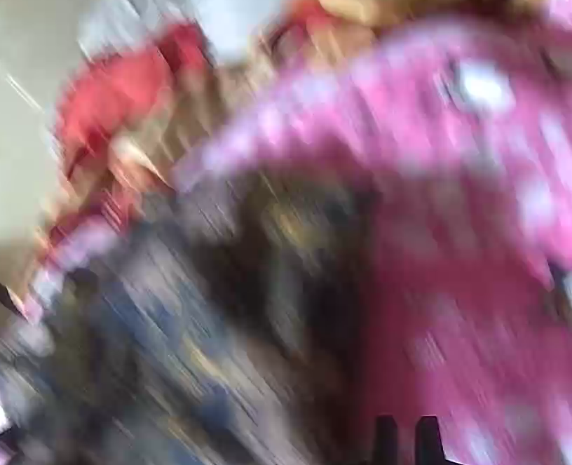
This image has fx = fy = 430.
The point at (453, 365) or the point at (173, 461), farther from camera? Reply in plain English.
Measured from the camera, the farther of the point at (453, 365) and the point at (173, 461) is the point at (173, 461).

The point at (528, 360) or the point at (275, 69), farther from camera? Reply in plain English.
Measured from the camera, the farther of the point at (528, 360) and the point at (275, 69) is the point at (275, 69).

The point at (259, 158) or the point at (226, 388), farther from camera? Reply in plain English.
Measured from the camera, the farther of the point at (259, 158) and the point at (226, 388) is the point at (259, 158).

What's the distance from my viewpoint to the point at (375, 24)? Reply in plain English.
The camera sees the point at (375, 24) at a depth of 0.31 m.

What is the Euclidean distance between the point at (173, 461) and the point at (226, 388)? Reply in plain English.
Measured point to point, the point at (173, 461) and the point at (226, 388) are 0.06 m apart.

Distance between the point at (375, 24) and the point at (453, 365) please
Reply in plain English.
As the crow flies, the point at (375, 24) to the point at (453, 365) is 0.27 m.

